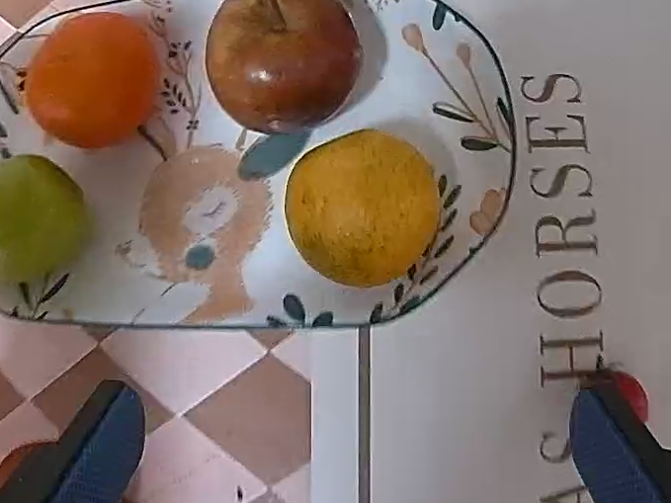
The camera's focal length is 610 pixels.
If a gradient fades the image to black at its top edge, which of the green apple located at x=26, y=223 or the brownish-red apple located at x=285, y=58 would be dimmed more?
the brownish-red apple

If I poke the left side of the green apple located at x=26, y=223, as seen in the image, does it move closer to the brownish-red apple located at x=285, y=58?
yes

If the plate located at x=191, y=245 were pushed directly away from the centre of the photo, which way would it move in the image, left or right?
left

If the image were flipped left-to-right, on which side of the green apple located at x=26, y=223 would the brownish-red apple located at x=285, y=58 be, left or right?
left

